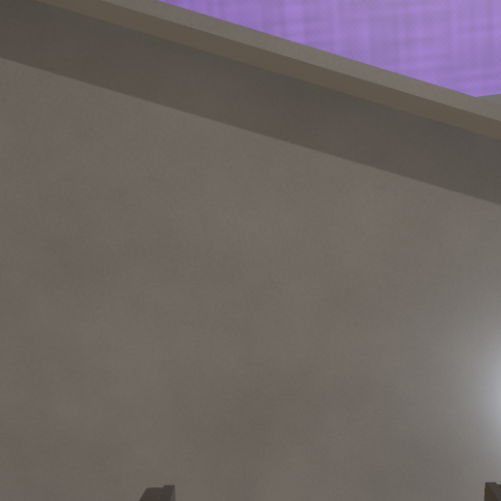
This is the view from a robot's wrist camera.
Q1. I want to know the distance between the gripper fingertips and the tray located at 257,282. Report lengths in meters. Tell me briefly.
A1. It measures 0.070 m.

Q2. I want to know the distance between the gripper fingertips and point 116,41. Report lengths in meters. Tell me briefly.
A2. It measures 0.134 m.

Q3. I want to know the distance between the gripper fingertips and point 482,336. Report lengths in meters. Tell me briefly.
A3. It measures 0.082 m.

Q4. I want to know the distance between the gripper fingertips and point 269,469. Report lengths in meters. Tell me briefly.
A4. It measures 0.067 m.

